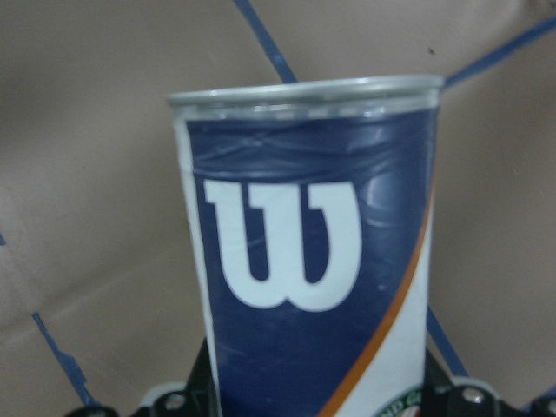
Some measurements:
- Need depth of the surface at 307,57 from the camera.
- 11.9 in
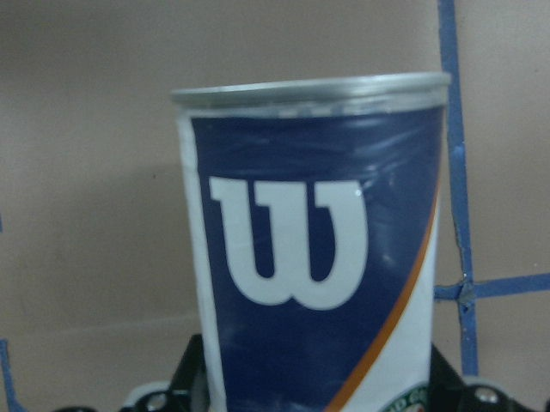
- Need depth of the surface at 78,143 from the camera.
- 7.5 in
